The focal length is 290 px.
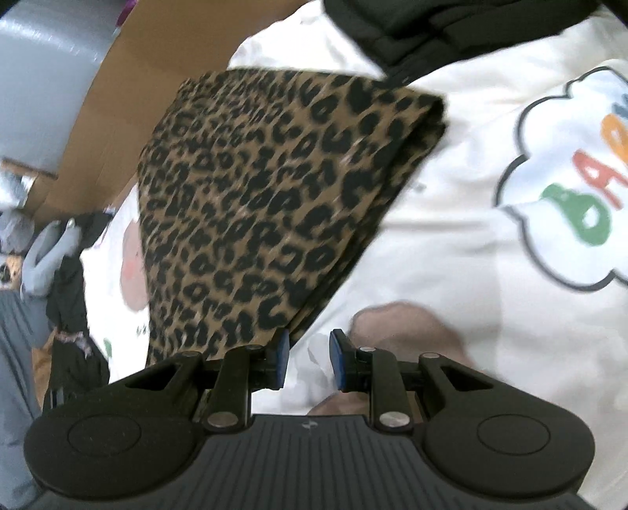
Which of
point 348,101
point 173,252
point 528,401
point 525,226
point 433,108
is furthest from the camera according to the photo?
point 173,252

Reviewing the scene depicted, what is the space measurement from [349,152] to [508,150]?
3.96 inches

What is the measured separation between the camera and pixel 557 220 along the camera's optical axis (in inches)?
4.11

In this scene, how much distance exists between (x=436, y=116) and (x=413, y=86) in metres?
0.046

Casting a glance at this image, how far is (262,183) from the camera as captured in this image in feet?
0.749

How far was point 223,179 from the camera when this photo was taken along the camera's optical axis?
0.843ft

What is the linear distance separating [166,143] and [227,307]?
0.239 m

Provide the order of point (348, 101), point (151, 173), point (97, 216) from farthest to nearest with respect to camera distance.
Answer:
point (97, 216) → point (151, 173) → point (348, 101)

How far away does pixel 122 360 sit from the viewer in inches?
15.49

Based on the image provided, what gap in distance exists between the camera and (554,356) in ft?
0.311

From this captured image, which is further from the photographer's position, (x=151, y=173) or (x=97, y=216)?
(x=97, y=216)

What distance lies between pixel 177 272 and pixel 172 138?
6.98 inches

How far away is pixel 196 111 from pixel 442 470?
1.273 feet

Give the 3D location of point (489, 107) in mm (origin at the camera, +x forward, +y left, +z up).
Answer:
(134, -107, 97)

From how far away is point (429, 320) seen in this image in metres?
0.138

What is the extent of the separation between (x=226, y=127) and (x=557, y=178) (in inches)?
11.53

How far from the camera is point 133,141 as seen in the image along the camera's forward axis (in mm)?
547

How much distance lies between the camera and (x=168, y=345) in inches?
9.96

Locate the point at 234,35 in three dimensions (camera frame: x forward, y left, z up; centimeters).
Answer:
(35.9, 13.1, 38.5)

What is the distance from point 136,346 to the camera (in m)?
0.358

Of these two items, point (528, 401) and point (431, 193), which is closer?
point (528, 401)

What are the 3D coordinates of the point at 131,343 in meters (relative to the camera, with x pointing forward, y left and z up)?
(0.373, 0.277, -0.117)

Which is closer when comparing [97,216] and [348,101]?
[348,101]
